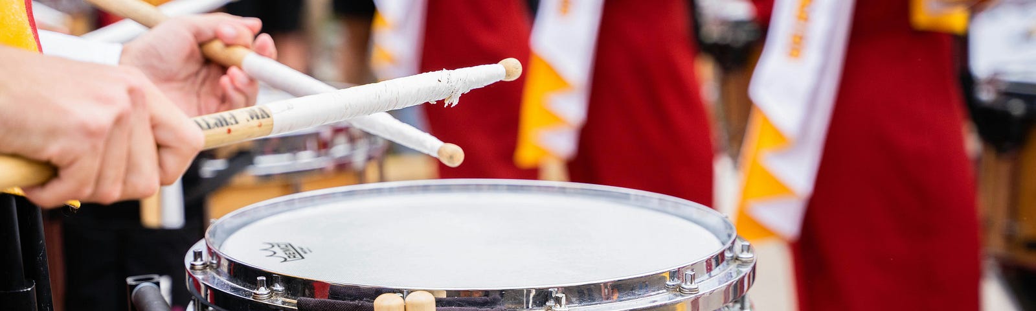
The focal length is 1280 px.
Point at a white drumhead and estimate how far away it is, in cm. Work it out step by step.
Pixel: (471, 241)
Edge pixels: (217, 245), (719, 241)
Span in the image = sqrt((719 - 217)**2 + (245 - 241)**2) = 502 px
True span ~ 34.9 cm
Depth = focal length * true span / span in the image = 1280 * 34.9 / 502 = 89.0 cm
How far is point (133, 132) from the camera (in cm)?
67.9
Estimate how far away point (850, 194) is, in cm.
129.9
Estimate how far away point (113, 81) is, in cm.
67.8
